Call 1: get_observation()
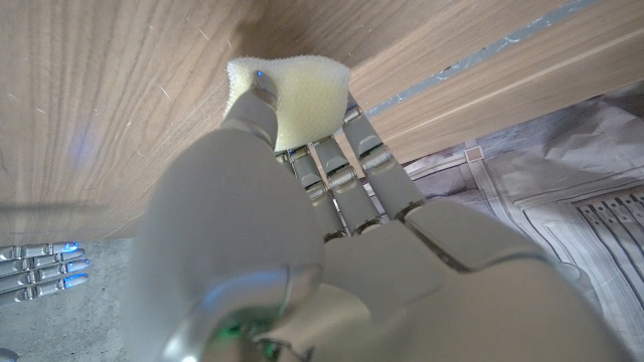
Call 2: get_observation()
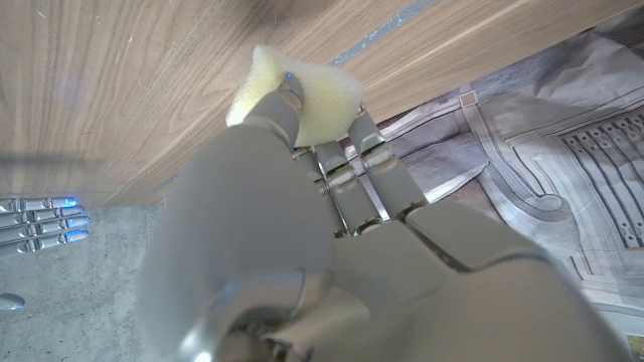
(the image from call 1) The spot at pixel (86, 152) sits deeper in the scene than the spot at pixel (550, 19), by 6.4 cm.
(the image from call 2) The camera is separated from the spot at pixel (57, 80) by 23.6 cm.
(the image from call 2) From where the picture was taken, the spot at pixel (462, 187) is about 46.1 cm away.
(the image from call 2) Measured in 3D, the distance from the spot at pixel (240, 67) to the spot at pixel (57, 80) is 18.6 cm.
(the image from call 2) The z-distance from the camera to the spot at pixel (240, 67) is 27.1 cm.
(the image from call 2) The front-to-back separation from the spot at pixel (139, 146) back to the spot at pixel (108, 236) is 38.1 cm.
